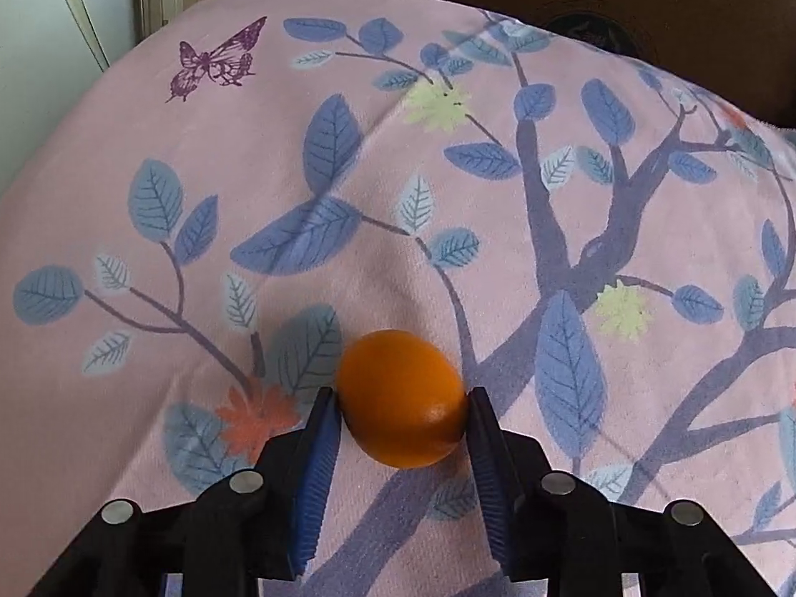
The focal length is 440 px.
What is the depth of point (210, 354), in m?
0.138
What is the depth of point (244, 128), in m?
0.185
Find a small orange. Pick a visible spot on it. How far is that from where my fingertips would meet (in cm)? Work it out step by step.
Where the fingertips would meet: at (408, 411), depth ≈ 12.9 cm
Small orange: at (403, 403), depth ≈ 10.6 cm
Forward = object depth − fingertip depth = 10.6 − 12.9 = -2.3 cm
Right of the fingertips ≈ -0.2 cm
Down from the fingertips ≈ -0.8 cm
Total distance = √(forward² + right² + down²) = √((-2.3)² + (-0.2)² + (-0.8)²) = 2.4 cm
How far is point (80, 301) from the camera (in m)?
0.141
